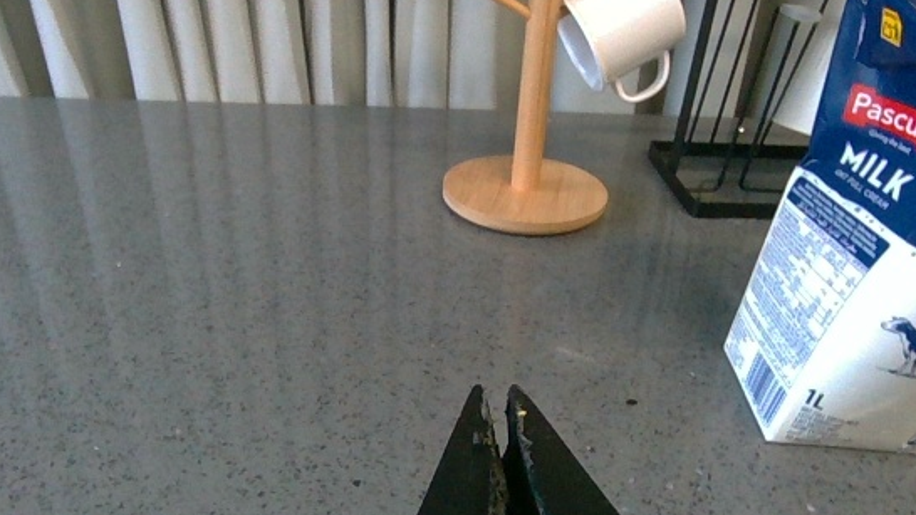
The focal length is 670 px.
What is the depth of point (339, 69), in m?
0.71
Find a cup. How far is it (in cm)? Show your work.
Pixel: (621, 26)
Edge pixels: (576, 65), (681, 6)
Size in the image = √((681 - 576)² + (65 - 6)²) = 120 px
Real size ≈ 8.2 cm
Depth = focal length · real size / size in the image = 670 · 8.2 / 120 = 45.8 cm
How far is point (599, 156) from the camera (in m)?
0.63
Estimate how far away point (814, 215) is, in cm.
29.6
